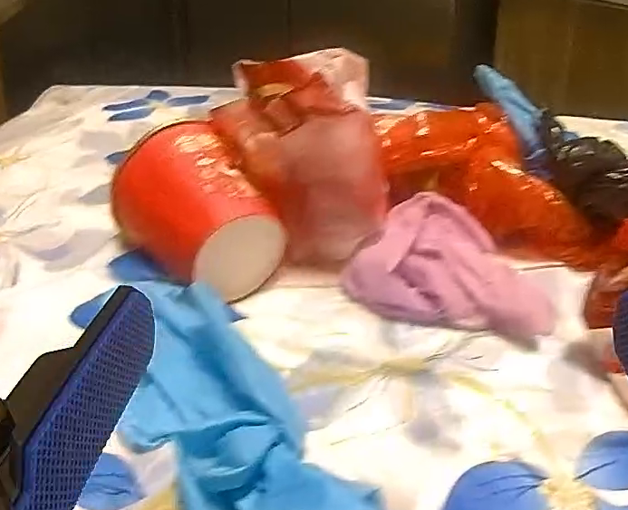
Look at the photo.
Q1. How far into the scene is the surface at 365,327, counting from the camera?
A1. 263 mm

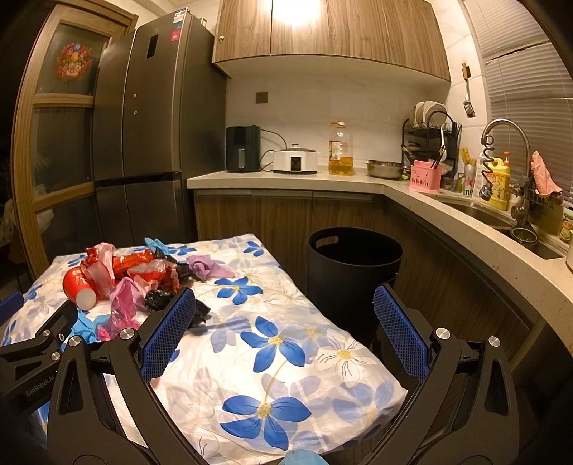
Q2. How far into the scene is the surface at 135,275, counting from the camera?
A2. 303 mm

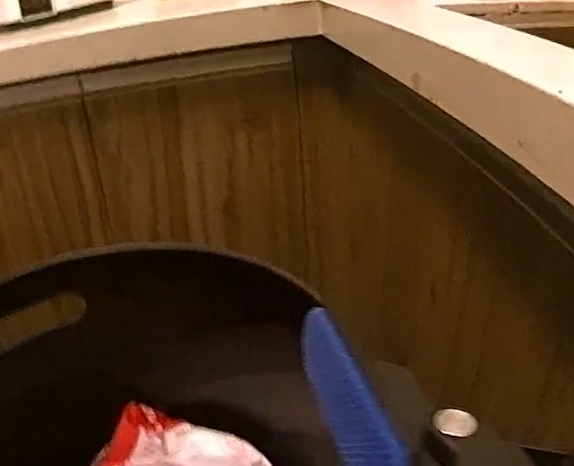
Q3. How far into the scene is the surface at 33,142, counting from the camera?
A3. 700 mm

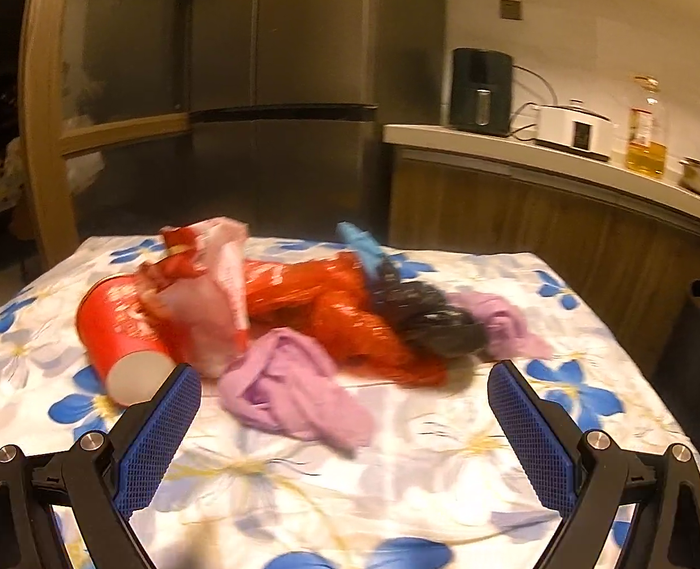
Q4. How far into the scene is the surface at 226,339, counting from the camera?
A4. 215 mm

